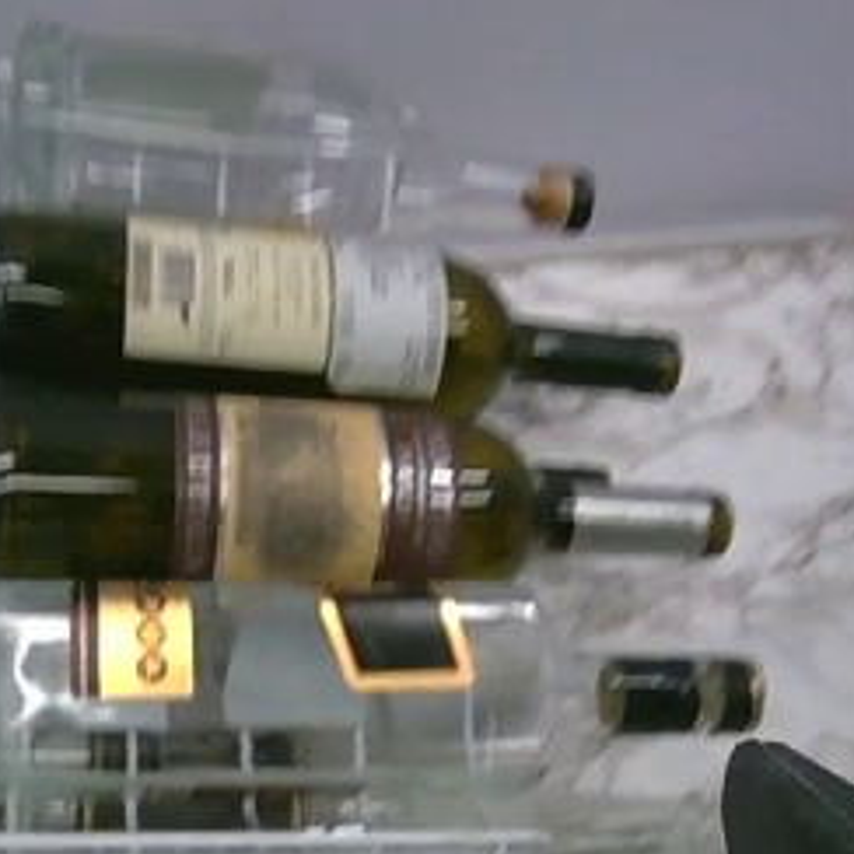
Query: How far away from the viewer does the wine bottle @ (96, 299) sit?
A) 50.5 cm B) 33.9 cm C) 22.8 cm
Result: A
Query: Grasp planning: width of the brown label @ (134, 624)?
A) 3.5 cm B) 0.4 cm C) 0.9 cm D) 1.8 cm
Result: A
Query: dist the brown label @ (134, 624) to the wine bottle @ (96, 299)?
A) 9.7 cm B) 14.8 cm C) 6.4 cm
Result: B
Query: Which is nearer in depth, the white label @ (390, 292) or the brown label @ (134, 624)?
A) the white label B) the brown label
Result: B
